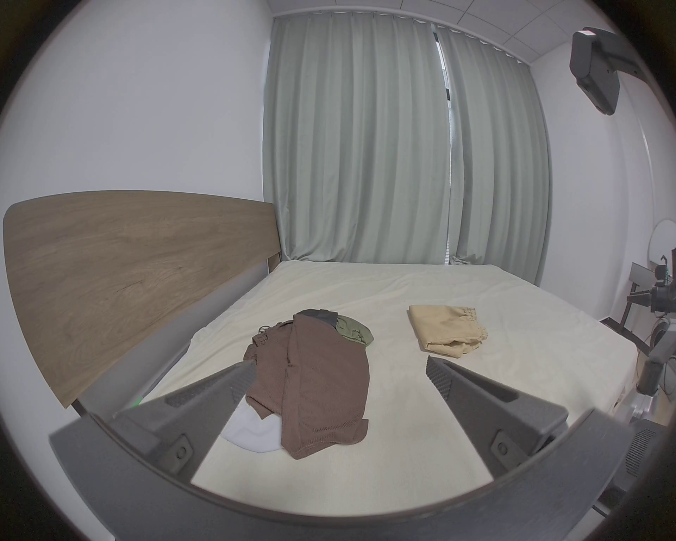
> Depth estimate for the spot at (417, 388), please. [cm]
37.1 cm
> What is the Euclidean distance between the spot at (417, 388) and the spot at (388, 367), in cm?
9.6 cm
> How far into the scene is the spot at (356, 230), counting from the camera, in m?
1.474 m
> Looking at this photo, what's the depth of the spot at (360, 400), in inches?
13.4 in
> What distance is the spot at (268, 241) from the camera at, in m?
1.244 m
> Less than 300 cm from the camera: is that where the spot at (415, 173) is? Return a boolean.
true
